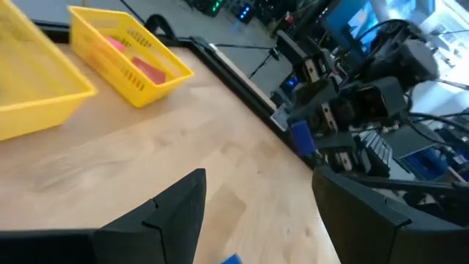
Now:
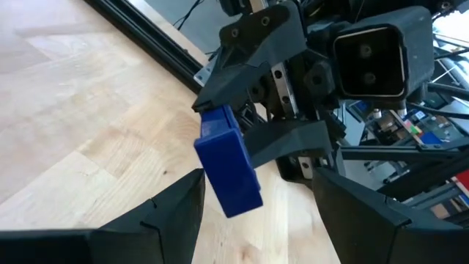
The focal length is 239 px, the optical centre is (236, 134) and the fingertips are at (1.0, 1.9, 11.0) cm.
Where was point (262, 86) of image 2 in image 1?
[318, 117]
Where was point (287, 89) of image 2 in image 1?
[331, 117]
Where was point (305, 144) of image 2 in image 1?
[341, 143]
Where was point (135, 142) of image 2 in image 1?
[240, 151]
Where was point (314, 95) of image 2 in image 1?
[345, 120]
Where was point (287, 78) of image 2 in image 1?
[331, 112]
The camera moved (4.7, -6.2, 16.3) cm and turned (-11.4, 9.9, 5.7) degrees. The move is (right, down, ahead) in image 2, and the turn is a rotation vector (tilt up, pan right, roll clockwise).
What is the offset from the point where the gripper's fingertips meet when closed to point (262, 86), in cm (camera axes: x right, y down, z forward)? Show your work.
Same point in image 1: (318, 117)
Lens distortion: too large to triangulate
Estimated depth ≈ 18.6 cm
Right of the camera = (x - centre x) * depth / focal length = (262 - 236) * 18.6 / 239 = 2.0 cm
Down from the camera = (y - centre y) * depth / focal length = (86 - 134) * 18.6 / 239 = -3.7 cm
Offset = (right, down, depth) - fingertips = (2.0, -3.7, 18.6) - (1.0, 1.9, 11.0) = (1.0, -5.6, 7.6) cm
Is that point where the fingertips would close? no
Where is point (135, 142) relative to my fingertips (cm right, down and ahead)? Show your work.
Same point in image 1: (240, 151)
Lens distortion: small
Corrected for the turn = (240, 151) rotated by (11.4, -9.9, -5.7) degrees = (198, 105)
Disparity in x = 198 - 135 = 63 px
Pixels from centre = 198 - 236 = -38 px
Depth = (focal length * move right - pixels from centre * move ahead) / disparity = (239 * 4.7 - (-38) * 16.3) / 63 = (1123.3 - (-619.4)) / 63 = 1742.7 / 63 = 27.7 cm
Right of the camera = (x - centre x) * depth / focal length = (135 - 236) * 27.7 / 239 = -11.7 cm
Down from the camera = (y - centre y) * depth / focal length = (142 - 134) * 27.7 / 239 = 0.9 cm
Offset = (right, down, depth) - fingertips = (-11.7, 0.9, 27.7) - (1.0, 1.9, 11.0) = (-12.7, -1.0, 16.7) cm
Is that point where the fingertips would close? no
